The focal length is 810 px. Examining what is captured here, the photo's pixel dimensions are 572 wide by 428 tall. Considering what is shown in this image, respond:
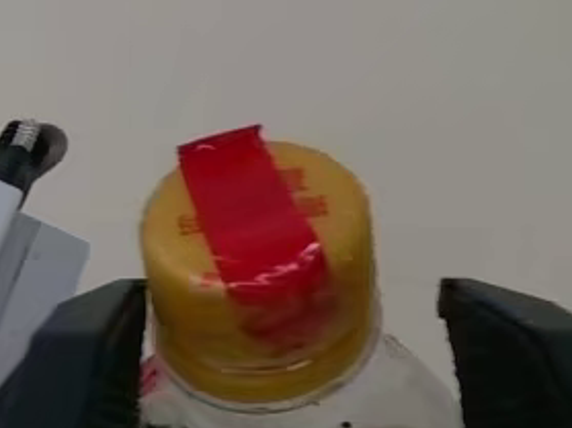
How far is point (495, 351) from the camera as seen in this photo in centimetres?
8.6

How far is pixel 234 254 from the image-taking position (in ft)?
0.281

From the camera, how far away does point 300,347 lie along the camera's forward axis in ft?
0.296

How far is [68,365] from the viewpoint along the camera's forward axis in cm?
7.1

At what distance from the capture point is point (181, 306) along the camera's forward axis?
87 mm

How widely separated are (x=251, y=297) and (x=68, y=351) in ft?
0.066

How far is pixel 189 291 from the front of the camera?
0.281 ft

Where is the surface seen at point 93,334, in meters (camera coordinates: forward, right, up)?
(0.076, -0.019, -0.012)

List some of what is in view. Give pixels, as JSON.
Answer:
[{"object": "bottle", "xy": [283, 410]}]

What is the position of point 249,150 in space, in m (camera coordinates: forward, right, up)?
(0.098, -0.005, 0.008)

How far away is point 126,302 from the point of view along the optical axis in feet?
0.283

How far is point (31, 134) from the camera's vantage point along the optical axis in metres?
0.136
